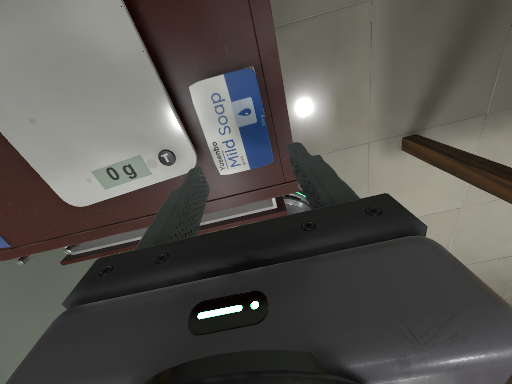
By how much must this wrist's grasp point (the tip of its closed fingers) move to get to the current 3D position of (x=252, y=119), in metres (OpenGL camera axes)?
(0.004, 0.047, -0.015)

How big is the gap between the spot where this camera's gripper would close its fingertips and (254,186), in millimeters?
88

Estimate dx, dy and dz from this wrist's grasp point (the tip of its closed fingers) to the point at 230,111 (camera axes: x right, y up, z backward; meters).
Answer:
(-0.016, 0.053, -0.010)

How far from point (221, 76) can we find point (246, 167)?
0.086 m

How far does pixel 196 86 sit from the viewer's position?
0.603 ft

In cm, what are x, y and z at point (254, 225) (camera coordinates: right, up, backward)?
(-0.1, -1.2, -7.6)

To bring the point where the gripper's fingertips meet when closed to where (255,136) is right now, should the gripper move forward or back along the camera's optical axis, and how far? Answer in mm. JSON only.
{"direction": "forward", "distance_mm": 22}

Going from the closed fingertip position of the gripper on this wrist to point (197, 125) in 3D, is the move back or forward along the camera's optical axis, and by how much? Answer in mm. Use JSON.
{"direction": "forward", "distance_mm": 47}

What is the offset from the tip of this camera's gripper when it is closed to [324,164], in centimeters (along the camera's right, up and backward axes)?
(4.9, -0.4, 5.7)

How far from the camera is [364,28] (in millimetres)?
901

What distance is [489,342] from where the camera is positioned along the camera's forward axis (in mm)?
36

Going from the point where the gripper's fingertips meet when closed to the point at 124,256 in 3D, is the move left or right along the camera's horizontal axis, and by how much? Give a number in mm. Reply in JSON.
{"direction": "left", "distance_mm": 41}

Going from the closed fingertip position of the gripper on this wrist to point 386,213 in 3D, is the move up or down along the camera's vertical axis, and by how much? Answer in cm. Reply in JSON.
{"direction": "down", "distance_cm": 2.7}

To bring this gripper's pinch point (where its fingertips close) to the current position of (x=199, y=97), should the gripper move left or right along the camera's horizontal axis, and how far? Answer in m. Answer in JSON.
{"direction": "left", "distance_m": 0.042}

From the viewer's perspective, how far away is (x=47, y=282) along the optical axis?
2.958 ft

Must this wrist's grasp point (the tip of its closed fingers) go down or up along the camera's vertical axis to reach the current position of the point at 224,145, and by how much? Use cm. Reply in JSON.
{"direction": "up", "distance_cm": 2.5}

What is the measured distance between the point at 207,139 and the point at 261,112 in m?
0.058

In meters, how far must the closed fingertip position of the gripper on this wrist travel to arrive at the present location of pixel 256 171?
0.078

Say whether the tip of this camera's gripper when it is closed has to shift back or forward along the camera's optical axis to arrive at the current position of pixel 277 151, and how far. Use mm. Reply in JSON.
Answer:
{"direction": "forward", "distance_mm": 66}

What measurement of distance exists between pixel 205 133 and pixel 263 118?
0.057 m
